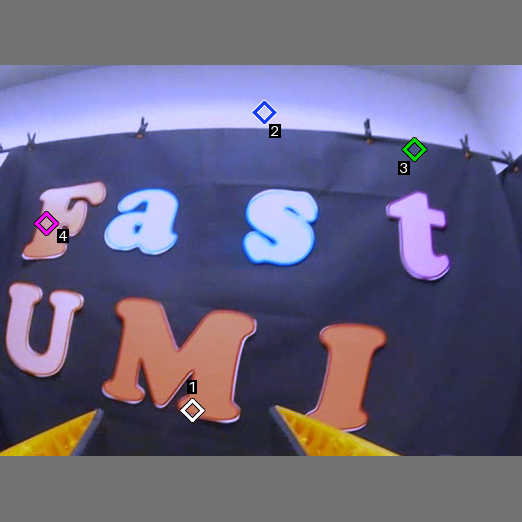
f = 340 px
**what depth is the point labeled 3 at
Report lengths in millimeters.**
951

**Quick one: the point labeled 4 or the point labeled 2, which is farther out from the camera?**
point labeled 2

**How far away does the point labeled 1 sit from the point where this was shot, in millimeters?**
685

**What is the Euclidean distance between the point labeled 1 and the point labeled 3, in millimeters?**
1081

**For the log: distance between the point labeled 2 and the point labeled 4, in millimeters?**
1517

